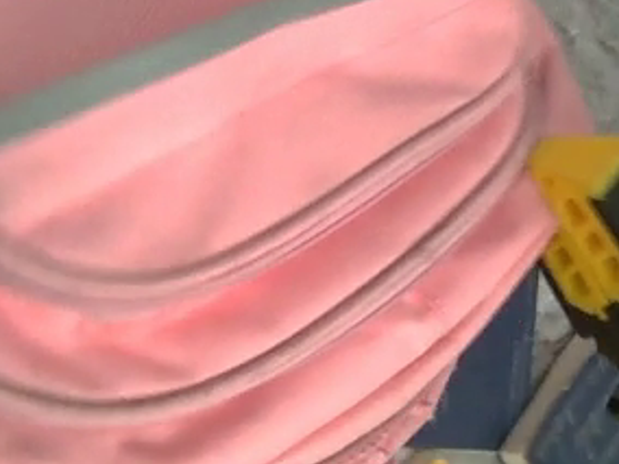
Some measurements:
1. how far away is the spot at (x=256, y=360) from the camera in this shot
about 0.234 m
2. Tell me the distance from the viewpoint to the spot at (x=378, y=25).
about 0.249 m
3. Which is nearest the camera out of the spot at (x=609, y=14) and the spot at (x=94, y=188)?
the spot at (x=94, y=188)
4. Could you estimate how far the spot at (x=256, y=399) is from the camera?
about 0.241 m
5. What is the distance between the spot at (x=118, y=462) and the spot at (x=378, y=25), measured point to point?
about 0.140 m
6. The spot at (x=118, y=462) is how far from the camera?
about 0.223 m
